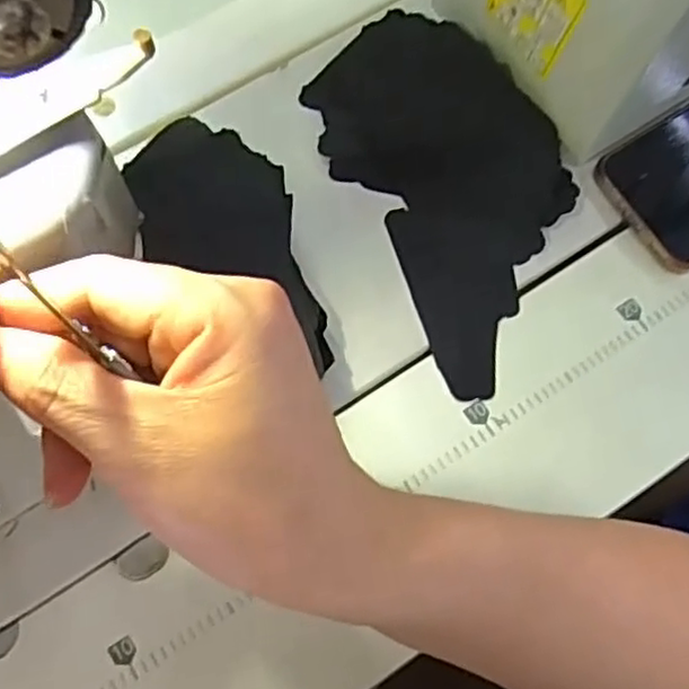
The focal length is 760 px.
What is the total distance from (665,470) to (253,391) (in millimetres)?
252

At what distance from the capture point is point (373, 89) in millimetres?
416

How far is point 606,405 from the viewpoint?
38.0 centimetres

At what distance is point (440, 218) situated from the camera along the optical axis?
1.329 ft

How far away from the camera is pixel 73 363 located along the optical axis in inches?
7.59

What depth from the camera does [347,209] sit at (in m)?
0.403

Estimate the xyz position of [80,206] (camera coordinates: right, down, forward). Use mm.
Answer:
(-74, -39, 214)

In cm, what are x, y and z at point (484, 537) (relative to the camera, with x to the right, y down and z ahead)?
(4.1, 5.7, 22.2)

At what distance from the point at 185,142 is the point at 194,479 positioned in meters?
0.244

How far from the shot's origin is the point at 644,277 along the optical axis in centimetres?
40.6

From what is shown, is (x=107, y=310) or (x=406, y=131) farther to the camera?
(x=406, y=131)

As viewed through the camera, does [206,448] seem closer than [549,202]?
Yes

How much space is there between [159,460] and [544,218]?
11.01 inches

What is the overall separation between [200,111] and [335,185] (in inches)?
3.27

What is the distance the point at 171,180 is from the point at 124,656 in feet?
0.737

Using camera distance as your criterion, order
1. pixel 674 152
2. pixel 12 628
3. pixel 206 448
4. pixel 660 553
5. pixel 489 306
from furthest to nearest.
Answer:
pixel 674 152 → pixel 489 306 → pixel 12 628 → pixel 660 553 → pixel 206 448

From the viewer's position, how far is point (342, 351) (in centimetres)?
38.5

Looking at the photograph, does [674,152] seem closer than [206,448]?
No

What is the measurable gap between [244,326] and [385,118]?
253 millimetres

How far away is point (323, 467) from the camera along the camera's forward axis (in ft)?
0.647

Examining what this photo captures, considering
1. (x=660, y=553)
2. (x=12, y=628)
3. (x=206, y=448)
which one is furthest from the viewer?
(x=12, y=628)

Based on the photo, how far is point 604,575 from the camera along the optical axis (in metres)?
0.245

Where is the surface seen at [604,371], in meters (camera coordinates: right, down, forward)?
(0.133, 0.014, 0.386)
